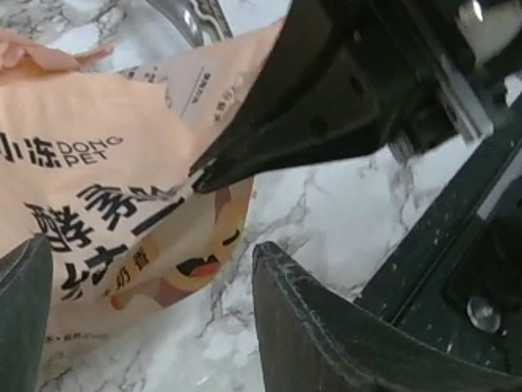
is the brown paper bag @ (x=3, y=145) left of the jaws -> yep
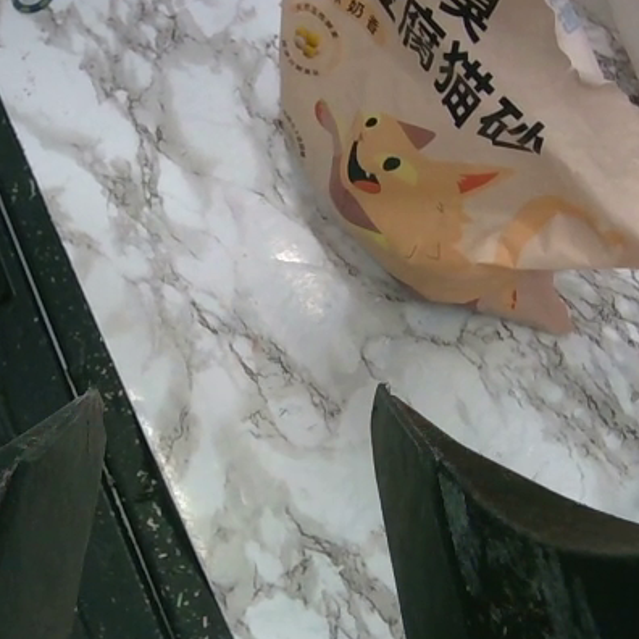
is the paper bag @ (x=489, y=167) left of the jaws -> nope
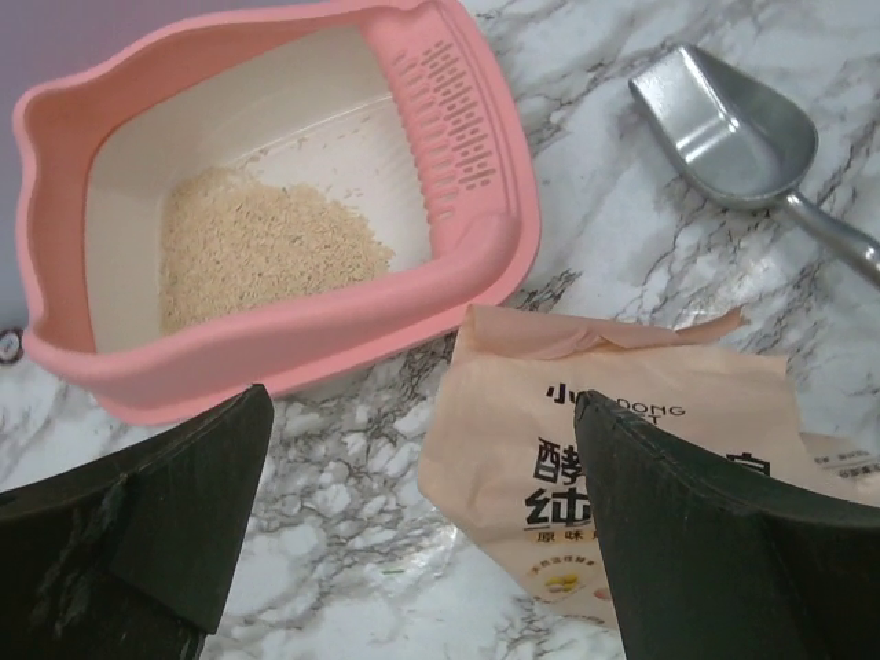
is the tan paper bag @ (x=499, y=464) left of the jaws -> nope
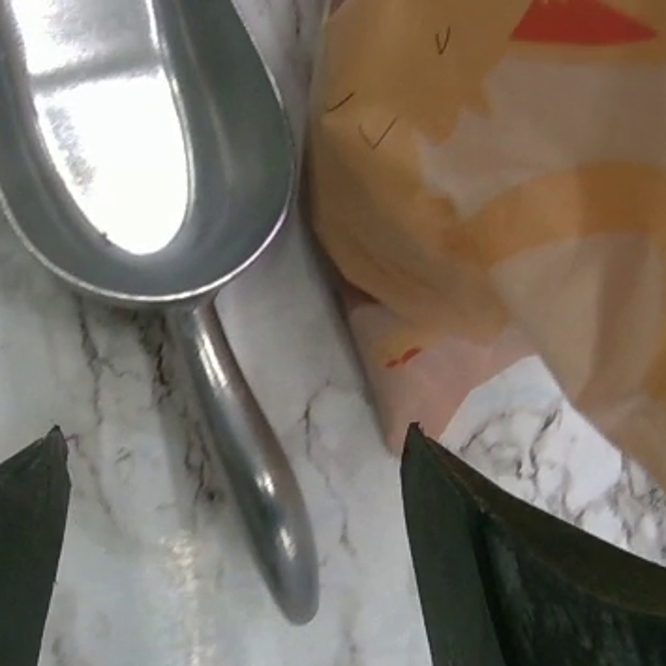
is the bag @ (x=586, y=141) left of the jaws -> nope
